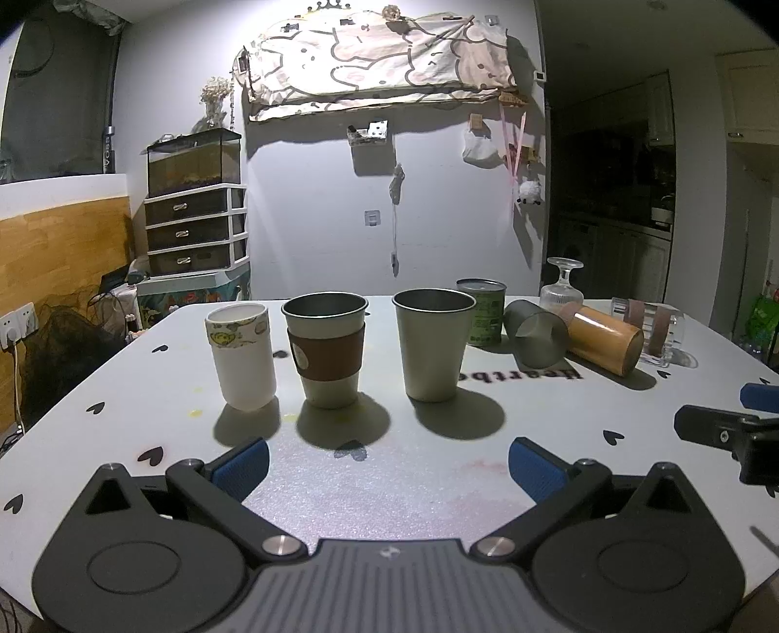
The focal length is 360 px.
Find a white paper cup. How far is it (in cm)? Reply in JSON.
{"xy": [434, 319], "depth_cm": 31.7}
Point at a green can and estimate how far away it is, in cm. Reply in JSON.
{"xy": [488, 293], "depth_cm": 46.5}
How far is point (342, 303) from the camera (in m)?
0.37
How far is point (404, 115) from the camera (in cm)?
104.3
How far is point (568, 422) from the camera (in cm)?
32.4
